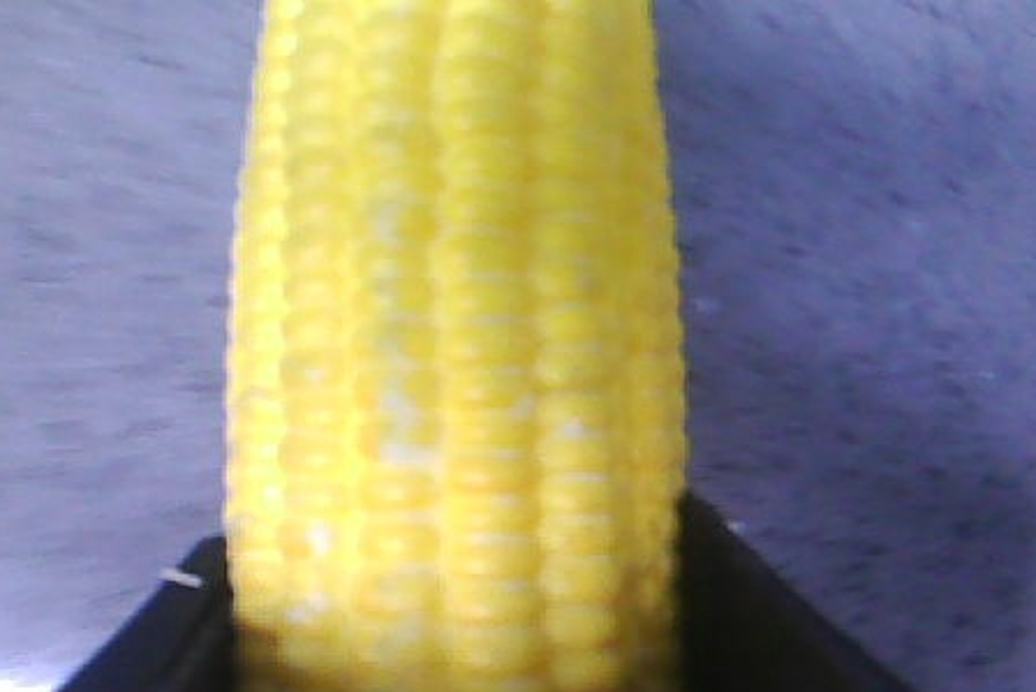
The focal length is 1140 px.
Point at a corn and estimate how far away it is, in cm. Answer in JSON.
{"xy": [456, 369], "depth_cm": 9.4}
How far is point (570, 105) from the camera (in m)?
0.101
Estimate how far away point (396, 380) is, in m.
0.094
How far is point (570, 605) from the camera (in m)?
0.092
